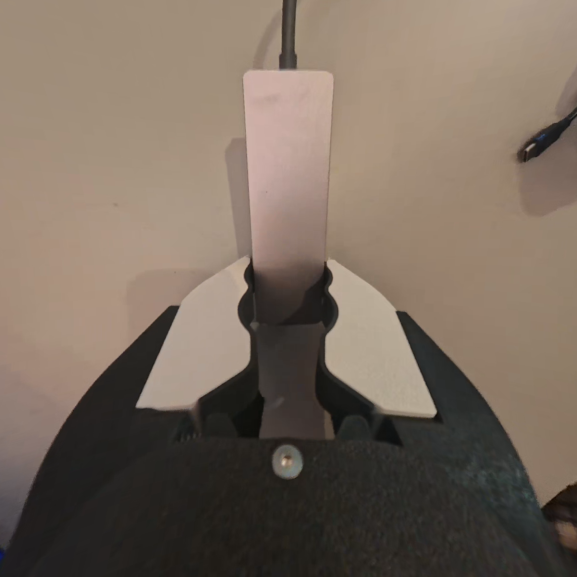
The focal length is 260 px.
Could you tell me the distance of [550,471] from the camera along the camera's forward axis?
0.21 metres

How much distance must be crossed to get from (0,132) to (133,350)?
13.2cm

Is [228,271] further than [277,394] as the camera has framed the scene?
No

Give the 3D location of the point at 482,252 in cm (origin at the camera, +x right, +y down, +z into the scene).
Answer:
(12.3, -2.3, 16.5)

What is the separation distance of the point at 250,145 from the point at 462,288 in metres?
0.15

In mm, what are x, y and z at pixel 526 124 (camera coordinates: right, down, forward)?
(142, -98, 152)

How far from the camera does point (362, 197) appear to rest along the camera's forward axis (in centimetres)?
14.8

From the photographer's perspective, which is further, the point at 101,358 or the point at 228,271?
the point at 101,358

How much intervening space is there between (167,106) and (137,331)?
117mm

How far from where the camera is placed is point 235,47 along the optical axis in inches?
4.91

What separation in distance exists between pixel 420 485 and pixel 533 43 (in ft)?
0.75

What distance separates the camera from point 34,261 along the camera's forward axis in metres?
0.13

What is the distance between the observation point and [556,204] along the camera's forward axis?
16.5cm

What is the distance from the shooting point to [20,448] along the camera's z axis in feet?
0.48

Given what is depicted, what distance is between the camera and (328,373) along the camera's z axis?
0.07m

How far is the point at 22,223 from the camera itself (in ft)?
0.42

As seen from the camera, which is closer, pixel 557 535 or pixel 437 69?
pixel 437 69
